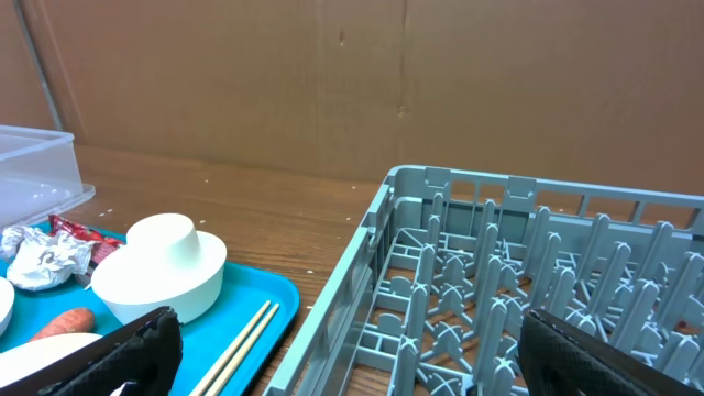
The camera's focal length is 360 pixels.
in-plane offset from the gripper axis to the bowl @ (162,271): Left 0.170 m and down 0.123 m.
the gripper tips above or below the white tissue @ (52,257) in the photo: Below.
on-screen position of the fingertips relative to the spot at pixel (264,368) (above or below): Above.
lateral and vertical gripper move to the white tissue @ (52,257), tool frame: Left 0.312 m and down 0.141 m.
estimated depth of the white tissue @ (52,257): 0.370 m.
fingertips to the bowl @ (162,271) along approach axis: 0.191 m.
